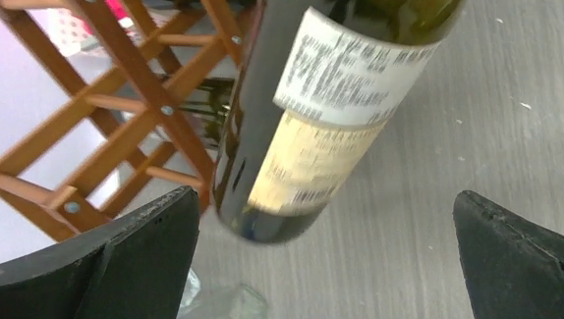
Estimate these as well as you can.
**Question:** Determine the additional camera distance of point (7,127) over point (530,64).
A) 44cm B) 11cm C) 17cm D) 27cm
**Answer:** D) 27cm

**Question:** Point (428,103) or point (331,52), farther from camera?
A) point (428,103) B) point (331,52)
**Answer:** A) point (428,103)

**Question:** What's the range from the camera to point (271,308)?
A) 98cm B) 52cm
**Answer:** B) 52cm

